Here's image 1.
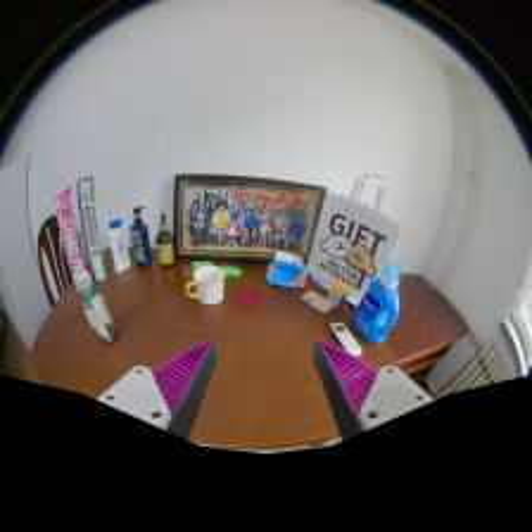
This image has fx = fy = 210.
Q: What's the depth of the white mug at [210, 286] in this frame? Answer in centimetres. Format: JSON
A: {"value_cm": 56.9}
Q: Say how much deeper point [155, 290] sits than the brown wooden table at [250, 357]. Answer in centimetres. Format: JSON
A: {"value_cm": 14.3}
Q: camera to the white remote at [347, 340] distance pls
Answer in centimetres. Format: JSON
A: {"value_cm": 53.4}
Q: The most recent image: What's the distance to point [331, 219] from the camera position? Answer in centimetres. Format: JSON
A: {"value_cm": 69.2}
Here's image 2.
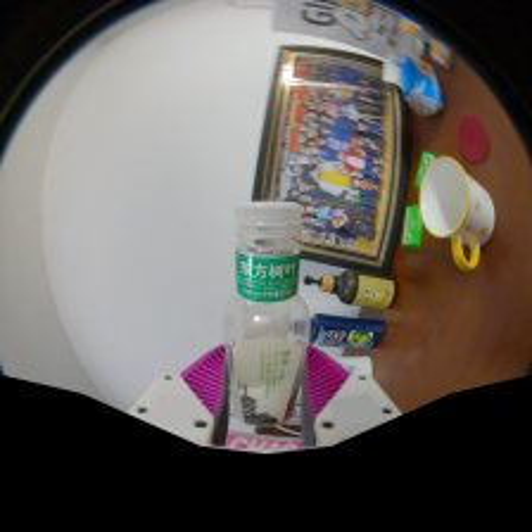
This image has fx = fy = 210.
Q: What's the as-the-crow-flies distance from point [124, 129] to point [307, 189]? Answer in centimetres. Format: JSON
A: {"value_cm": 64.2}
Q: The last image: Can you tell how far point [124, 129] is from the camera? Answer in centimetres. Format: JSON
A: {"value_cm": 44.8}
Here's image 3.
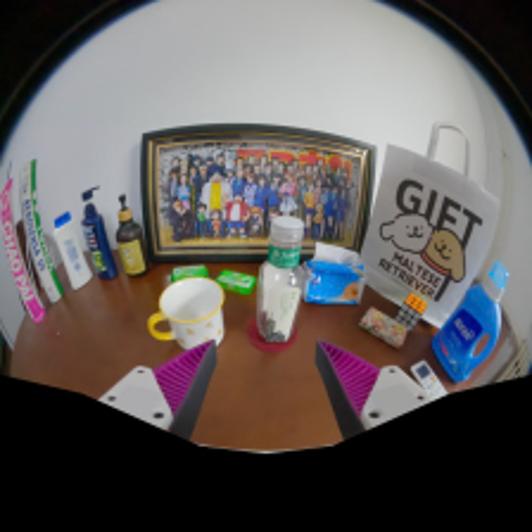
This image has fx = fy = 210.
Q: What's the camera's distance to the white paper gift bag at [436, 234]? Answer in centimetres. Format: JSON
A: {"value_cm": 31.3}
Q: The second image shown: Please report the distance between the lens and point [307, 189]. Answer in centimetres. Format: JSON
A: {"value_cm": 43.0}
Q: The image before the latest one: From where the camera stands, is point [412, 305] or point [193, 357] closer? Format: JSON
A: {"value": "point [412, 305]"}
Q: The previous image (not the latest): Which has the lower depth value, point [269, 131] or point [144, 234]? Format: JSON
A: {"value": "point [269, 131]"}
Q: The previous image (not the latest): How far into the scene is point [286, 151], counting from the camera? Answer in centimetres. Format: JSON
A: {"value_cm": 42.2}
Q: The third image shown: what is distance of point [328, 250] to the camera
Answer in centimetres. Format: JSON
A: {"value_cm": 39.3}
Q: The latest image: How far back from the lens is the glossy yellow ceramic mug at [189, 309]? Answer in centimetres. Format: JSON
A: {"value_cm": 34.2}
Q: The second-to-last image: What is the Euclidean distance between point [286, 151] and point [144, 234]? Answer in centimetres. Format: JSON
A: {"value_cm": 47.1}
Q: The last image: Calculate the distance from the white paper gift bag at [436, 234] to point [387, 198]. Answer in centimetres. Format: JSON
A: {"value_cm": 13.2}
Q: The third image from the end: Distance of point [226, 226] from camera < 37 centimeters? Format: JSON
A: {"value": false}
